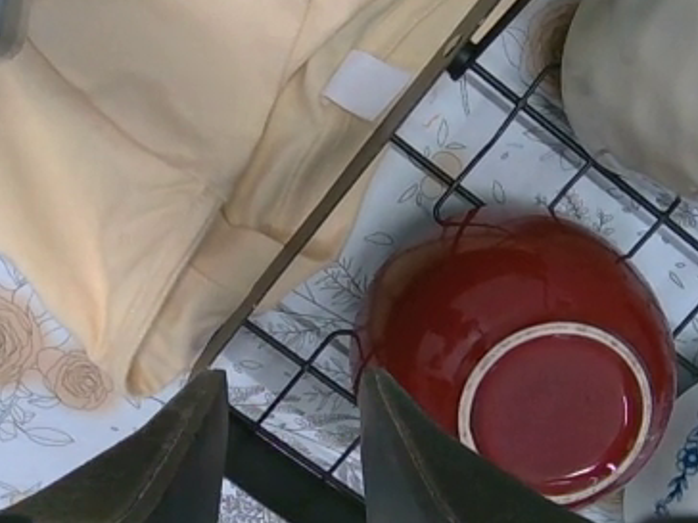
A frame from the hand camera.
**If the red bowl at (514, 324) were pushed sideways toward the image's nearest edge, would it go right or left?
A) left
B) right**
B)

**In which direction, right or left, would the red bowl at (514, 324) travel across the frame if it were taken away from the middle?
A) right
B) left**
A)

